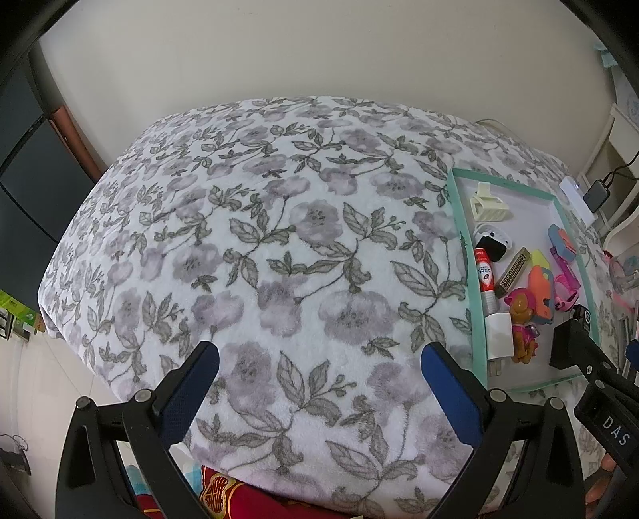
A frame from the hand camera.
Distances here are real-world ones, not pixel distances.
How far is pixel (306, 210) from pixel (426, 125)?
316 millimeters
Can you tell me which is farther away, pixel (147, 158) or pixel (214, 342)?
pixel (147, 158)
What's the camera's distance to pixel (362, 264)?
258 millimeters
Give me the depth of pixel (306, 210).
299 millimeters
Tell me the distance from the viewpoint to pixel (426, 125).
378 millimeters
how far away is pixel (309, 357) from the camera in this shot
219 millimeters
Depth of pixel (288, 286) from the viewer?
254 millimeters
